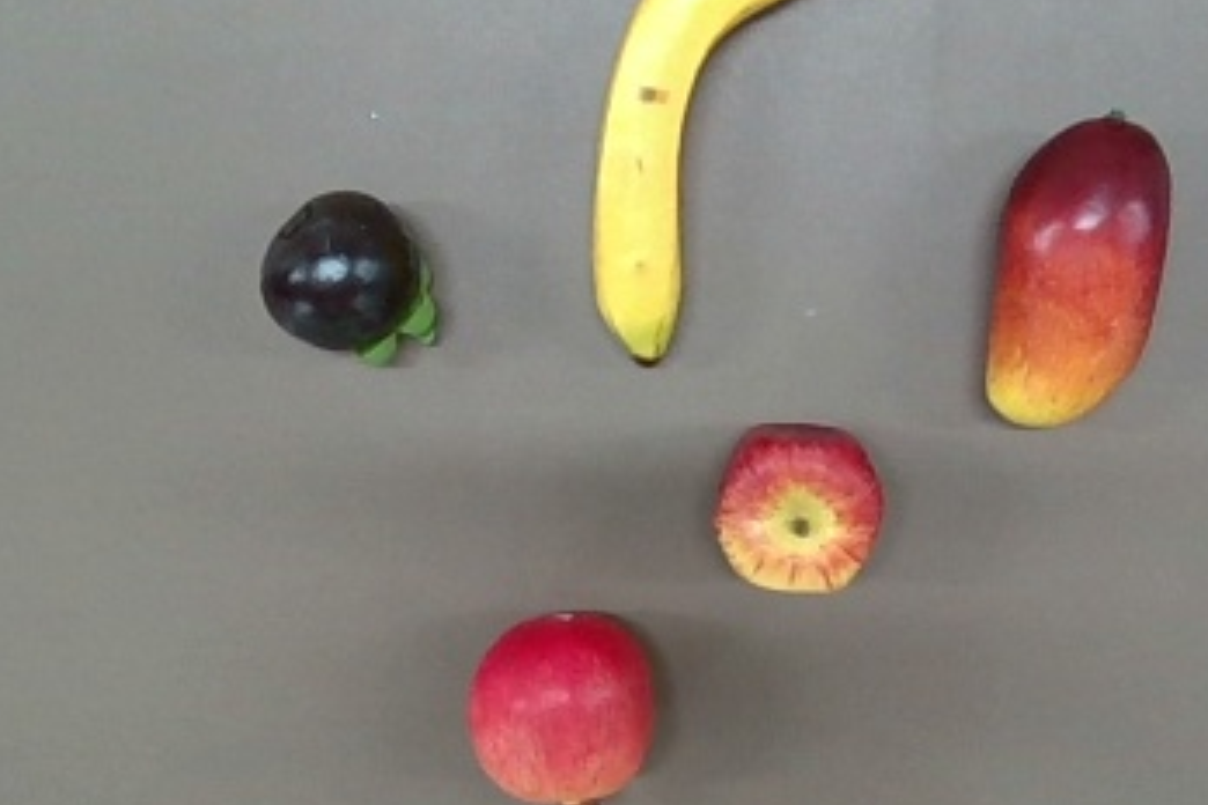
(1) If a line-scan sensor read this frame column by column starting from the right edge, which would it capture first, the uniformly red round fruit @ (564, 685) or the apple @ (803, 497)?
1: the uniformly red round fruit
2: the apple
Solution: 2
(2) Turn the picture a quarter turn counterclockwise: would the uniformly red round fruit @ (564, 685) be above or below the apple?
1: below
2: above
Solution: 1
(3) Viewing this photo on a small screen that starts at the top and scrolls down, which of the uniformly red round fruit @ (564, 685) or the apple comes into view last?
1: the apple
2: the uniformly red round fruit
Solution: 2
